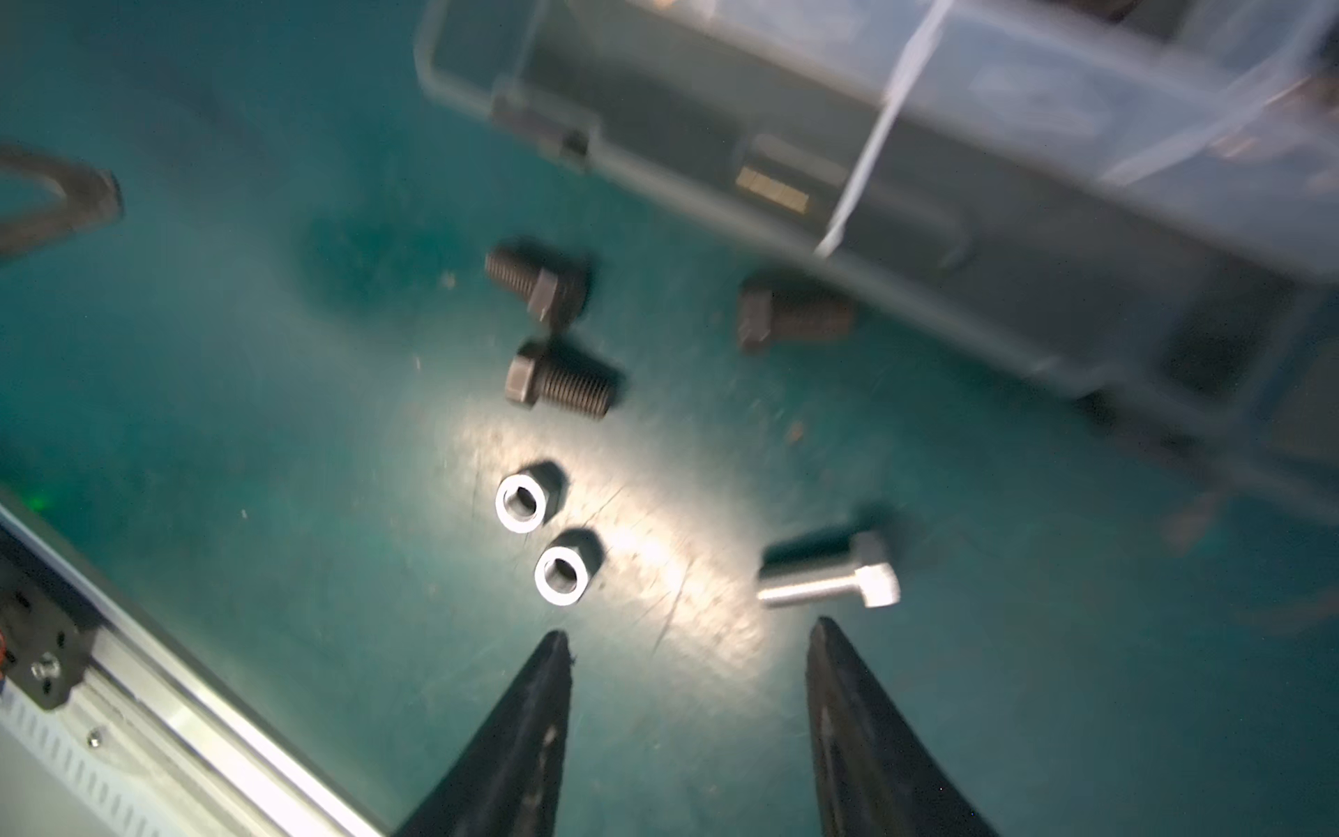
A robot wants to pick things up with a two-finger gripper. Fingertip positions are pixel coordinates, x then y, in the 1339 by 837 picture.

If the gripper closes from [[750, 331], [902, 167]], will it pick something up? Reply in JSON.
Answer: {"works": true}

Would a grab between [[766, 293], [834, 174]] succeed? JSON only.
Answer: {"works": true}

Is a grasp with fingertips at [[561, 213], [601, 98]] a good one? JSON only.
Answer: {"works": true}

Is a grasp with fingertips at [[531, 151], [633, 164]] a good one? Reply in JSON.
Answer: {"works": false, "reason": "too_narrow"}

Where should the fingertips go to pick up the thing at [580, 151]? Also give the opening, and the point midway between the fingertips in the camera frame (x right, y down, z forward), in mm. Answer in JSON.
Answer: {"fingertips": [[572, 216], [616, 112]], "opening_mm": 36, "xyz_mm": [-26, -80, 168]}

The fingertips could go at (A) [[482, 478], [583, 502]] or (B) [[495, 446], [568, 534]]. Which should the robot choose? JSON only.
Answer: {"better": "A", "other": "blocked"}

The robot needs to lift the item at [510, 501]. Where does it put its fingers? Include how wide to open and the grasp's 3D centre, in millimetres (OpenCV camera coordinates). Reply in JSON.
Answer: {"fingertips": [[477, 511], [587, 479]], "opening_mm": 57, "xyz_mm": [-61, 38, 211]}

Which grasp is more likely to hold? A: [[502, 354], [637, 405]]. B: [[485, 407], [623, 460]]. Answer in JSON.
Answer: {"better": "A", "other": "slips"}

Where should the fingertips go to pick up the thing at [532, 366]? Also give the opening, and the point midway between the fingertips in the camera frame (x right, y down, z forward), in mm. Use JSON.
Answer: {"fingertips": [[500, 352], [639, 410]], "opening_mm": 66, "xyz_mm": [-42, -10, 199]}

